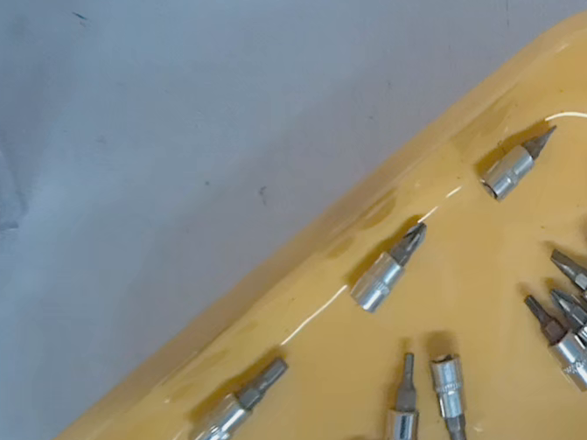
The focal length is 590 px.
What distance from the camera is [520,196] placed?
203 millimetres

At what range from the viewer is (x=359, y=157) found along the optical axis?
0.208 meters

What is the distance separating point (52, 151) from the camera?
0.219 m

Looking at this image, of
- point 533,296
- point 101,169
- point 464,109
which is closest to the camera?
point 464,109

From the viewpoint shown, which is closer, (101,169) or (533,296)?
(533,296)

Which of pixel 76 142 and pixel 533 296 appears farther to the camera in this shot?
pixel 76 142

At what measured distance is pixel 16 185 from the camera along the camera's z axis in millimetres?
217

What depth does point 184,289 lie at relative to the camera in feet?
0.707

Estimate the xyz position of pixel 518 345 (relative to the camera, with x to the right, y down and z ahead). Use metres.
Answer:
(0.081, 0.043, 0.203)

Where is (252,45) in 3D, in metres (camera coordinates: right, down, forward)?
(-0.012, -0.058, 0.215)

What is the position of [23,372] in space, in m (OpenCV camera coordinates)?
(-0.080, 0.044, 0.222)

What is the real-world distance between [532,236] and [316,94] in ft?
0.301

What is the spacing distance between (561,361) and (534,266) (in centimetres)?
3.3

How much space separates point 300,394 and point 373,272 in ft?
0.151

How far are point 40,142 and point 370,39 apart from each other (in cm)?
11.2

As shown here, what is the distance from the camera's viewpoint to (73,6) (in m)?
0.220

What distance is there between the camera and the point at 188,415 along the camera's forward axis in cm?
21.2

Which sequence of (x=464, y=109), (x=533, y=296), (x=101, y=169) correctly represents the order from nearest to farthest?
(x=464, y=109) → (x=533, y=296) → (x=101, y=169)

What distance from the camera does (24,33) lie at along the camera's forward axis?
0.221 metres

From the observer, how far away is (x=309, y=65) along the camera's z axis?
21.2cm

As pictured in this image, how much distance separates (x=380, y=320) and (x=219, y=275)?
0.056 m

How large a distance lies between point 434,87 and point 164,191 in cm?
9.8

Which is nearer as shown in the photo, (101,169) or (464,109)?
(464,109)
